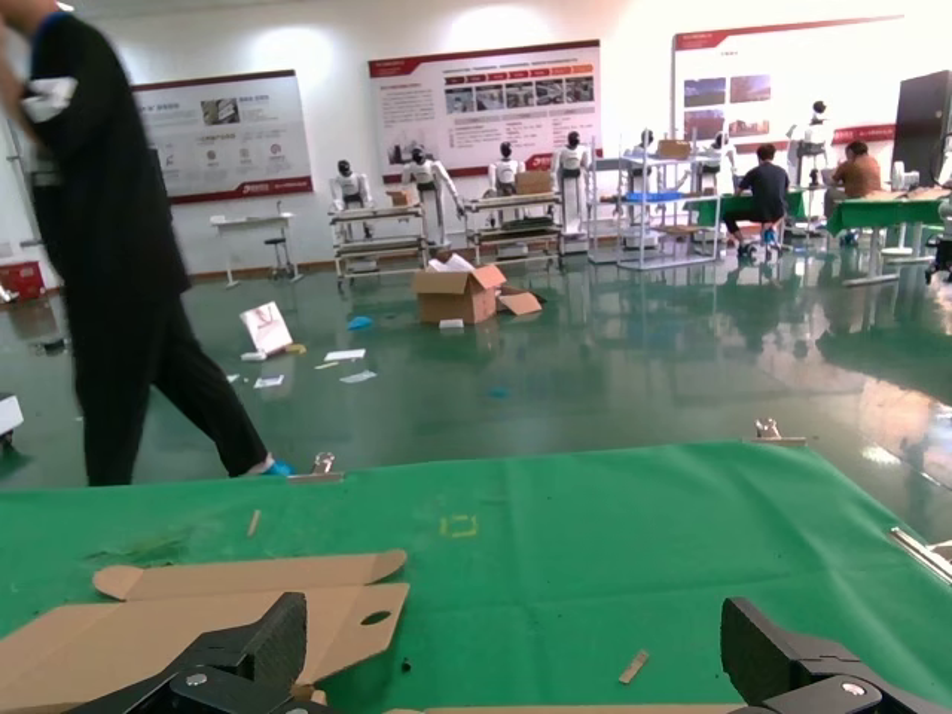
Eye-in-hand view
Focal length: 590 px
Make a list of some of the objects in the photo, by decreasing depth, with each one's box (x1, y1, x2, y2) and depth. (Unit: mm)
- black stool: [265, 237, 295, 280], 6072 mm
- metal cart: [330, 204, 428, 290], 6001 mm
- white humanoid robot: [330, 159, 373, 242], 5832 mm
- red box: [0, 262, 46, 300], 5825 mm
- white humanoid robot: [488, 141, 525, 226], 5824 mm
- metal cart: [466, 193, 562, 265], 5788 mm
- white humanoid robot: [402, 149, 464, 245], 5786 mm
- white humanoid robot: [552, 131, 591, 237], 5773 mm
- red and white poster: [369, 40, 601, 178], 5715 mm
- red and white poster: [134, 70, 314, 204], 5695 mm
- white humanoid robot: [701, 132, 736, 195], 5630 mm
- white humanoid robot: [787, 101, 834, 186], 5599 mm
- red and white poster: [672, 16, 906, 150], 5537 mm
- open brown cardboard box: [412, 265, 506, 324], 4215 mm
- open brown cardboard box: [0, 550, 409, 714], 443 mm

